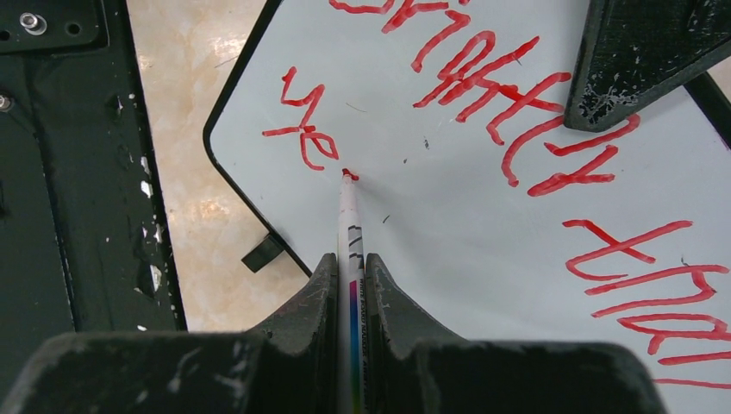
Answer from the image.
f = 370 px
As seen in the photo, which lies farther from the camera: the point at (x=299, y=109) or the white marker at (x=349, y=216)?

point at (x=299, y=109)

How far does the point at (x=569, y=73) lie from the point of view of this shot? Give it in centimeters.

11.8

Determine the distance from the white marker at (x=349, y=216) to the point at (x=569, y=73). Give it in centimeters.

9.2

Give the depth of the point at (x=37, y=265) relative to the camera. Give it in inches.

9.4

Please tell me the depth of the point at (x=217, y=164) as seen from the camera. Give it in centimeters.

23.7

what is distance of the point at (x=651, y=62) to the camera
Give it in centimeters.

10.1

